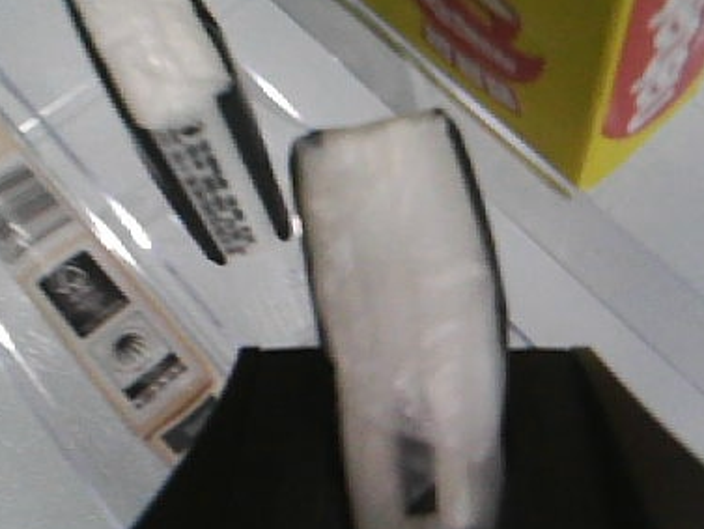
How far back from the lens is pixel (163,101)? About 19.8 cm.
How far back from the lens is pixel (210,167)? About 21.7 cm.
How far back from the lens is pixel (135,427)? About 23.3 cm.
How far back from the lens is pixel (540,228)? About 34.2 cm.
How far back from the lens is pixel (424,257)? About 10.2 cm.
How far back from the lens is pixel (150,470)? About 31.6 cm.
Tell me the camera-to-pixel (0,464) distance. About 32.2 cm.
